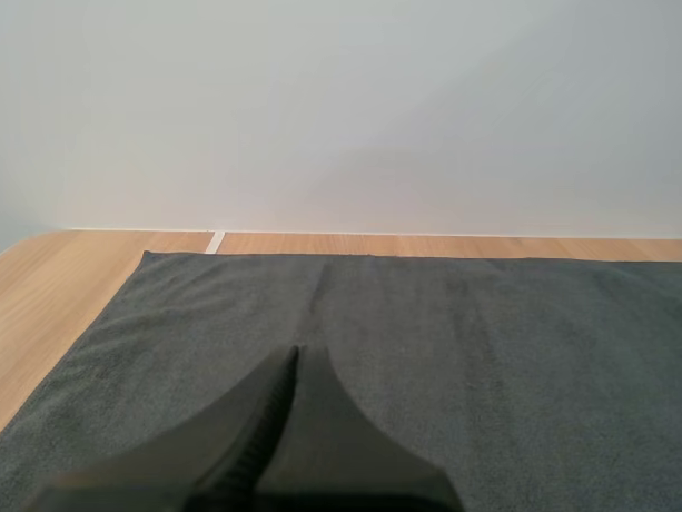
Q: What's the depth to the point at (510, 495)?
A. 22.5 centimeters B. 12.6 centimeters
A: A. 22.5 centimeters
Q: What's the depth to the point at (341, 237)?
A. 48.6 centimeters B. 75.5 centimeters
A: A. 48.6 centimeters
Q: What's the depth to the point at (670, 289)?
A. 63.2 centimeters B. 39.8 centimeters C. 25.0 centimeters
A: B. 39.8 centimeters
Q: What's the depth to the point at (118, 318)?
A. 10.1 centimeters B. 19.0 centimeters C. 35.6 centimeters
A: C. 35.6 centimeters
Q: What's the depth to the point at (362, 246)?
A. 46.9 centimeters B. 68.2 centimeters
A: A. 46.9 centimeters
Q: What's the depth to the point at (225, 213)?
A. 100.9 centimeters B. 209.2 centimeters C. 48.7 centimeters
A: C. 48.7 centimeters
